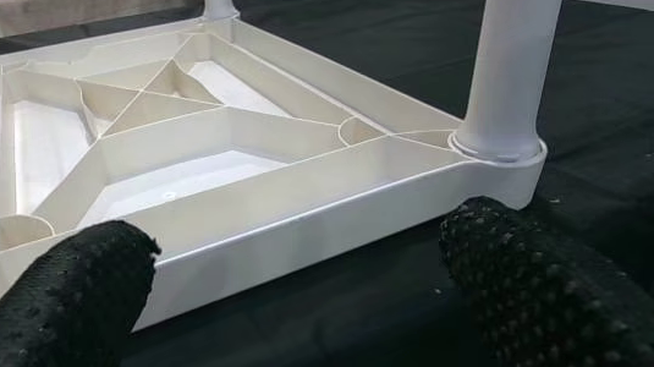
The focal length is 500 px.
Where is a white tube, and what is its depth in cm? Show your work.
Pixel: (498, 131)
Endpoints: (485, 20), (554, 32)
Span in pixels = √((554 - 485)² + (32 - 20)²) = 70 px
Real span ≈ 3.7 cm
Distance = focal length × real span / span in pixels = 500 × 3.7 / 70 = 26.4 cm
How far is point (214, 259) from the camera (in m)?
0.235
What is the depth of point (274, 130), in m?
0.381
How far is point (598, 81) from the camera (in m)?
0.470
